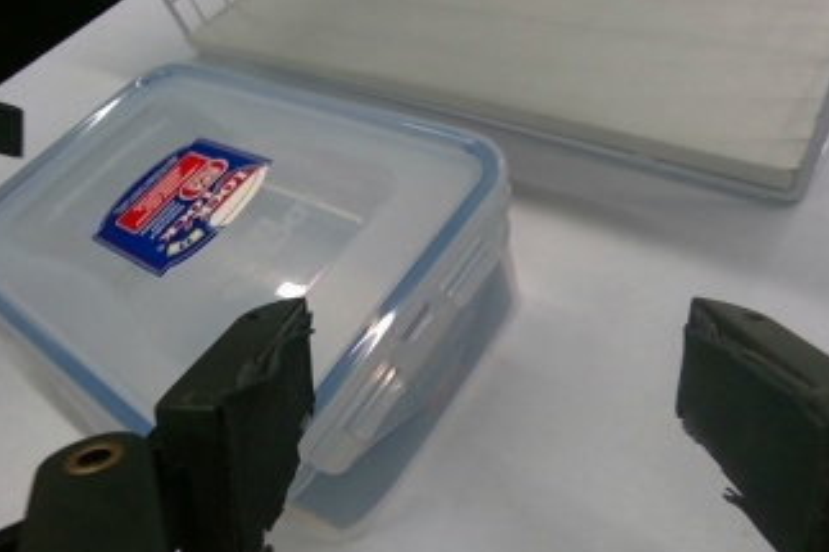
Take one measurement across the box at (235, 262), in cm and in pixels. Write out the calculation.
Real span ≈ 19.6 cm
Endpoints: (19, 172), (474, 362)
Span in pixels = sqrt((474 - 19)^2 + (362 - 172)^2) = 493 px
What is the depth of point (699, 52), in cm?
24.9
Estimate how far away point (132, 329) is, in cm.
15.7
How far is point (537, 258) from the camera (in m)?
0.225
